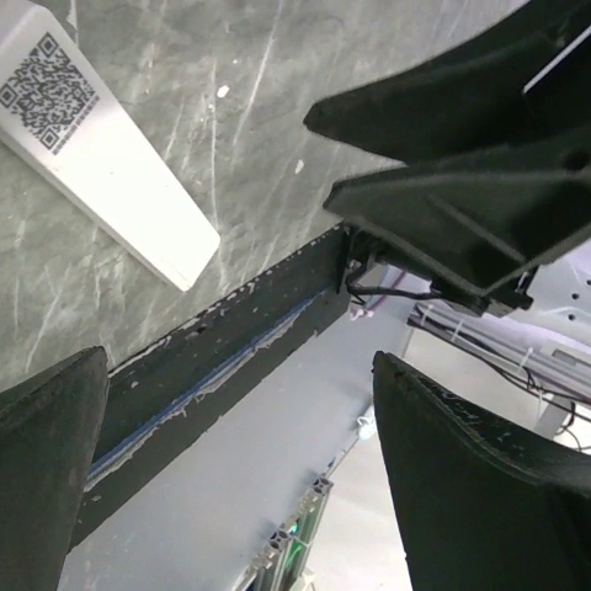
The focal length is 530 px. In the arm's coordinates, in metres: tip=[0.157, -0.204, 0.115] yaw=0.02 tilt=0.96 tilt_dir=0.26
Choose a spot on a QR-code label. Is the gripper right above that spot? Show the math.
QR-code label: at (48, 95)
Where the gripper would land: (9, 235)
Error right in the picture ≈ 0.015 m
Error up in the picture ≈ 0.053 m
Picture right, in the arm's axes = (cos(yaw), sin(yaw)) = (cos(0.02), sin(0.02)) = (1.000, 0.020)
Picture up, in the arm's axes = (-sin(yaw), cos(yaw)) = (-0.020, 1.000)
Move = error right × picture right + error up × picture up = 0.015 × (1.000, 0.020) + 0.053 × (-0.020, 1.000) = (0.014, 0.053) m
Target = tip + move = (0.157, -0.204) + (0.014, 0.053) = (0.171, -0.151) m
Length of the move = √(0.014² + 0.053²) = 0.055 m
Lined up (within 0.02 m)? 0.055 ≥ 0.02, so no
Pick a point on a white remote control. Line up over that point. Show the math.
White remote control: at (16, 73)
Where the gripper would land: (9, 235)
Error right in the picture ≈ 0.006 m
Error up in the picture ≈ 0.062 m
Picture right, in the arm's axes = (cos(yaw), sin(yaw)) = (cos(0.02), sin(0.02)) = (1.000, 0.020)
Picture up, in the arm's axes = (-sin(yaw), cos(yaw)) = (-0.020, 1.000)
Move = error right × picture right + error up × picture up = 0.006 × (1.000, 0.020) + 0.062 × (-0.020, 1.000) = (0.005, 0.062) m
Target = tip + move = (0.157, -0.204) + (0.005, 0.062) = (0.162, -0.142) m
Length of the move = √(0.005² + 0.062²) = 0.062 m
Lined up before moving (within 0.02 m)? 0.062 ≥ 0.02, so no
